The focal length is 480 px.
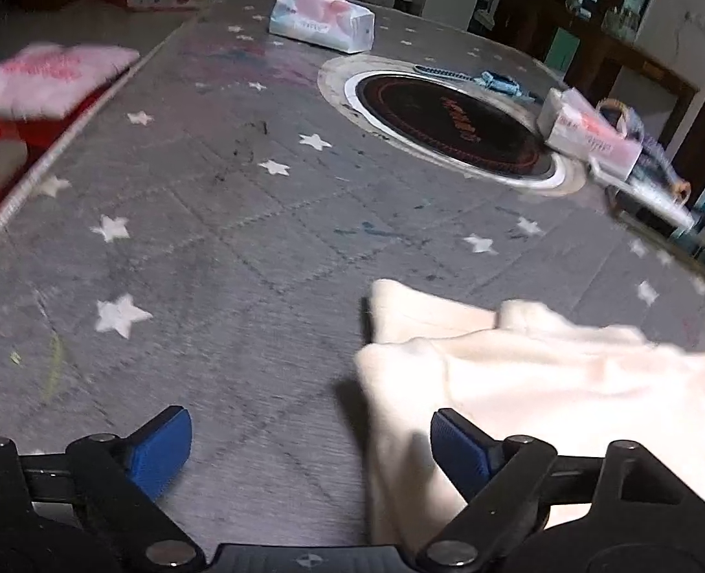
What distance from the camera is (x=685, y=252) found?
0.42m

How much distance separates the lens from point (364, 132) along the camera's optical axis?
0.40 m

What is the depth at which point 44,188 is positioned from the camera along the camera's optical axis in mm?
249

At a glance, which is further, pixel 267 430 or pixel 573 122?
pixel 573 122

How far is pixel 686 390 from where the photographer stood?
0.790 ft

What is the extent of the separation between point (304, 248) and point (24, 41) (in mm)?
2916

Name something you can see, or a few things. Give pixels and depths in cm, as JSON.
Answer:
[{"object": "cream garment", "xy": [555, 393], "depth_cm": 21.5}, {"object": "box", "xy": [591, 131], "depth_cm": 49.0}, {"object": "pink cushion", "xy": [47, 76], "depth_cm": 67.0}, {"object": "grey star-patterned table cover", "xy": [206, 245], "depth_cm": 24.9}, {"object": "round black induction hob", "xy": [452, 128], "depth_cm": 47.8}]

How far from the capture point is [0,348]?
16.7 centimetres

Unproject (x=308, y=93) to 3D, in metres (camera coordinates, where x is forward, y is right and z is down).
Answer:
(0.438, -0.040, -0.187)

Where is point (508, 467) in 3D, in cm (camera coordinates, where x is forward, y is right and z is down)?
(8.7, 3.2, 3.5)

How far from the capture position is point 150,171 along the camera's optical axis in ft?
0.94

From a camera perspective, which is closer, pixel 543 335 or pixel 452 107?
pixel 543 335

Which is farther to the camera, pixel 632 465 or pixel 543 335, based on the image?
pixel 543 335

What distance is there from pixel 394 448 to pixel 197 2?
11.182ft

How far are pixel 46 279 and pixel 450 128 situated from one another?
0.41 meters

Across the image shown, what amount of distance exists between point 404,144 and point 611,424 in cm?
28.6

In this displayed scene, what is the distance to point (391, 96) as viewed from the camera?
0.50 meters

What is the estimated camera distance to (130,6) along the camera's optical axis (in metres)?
2.61
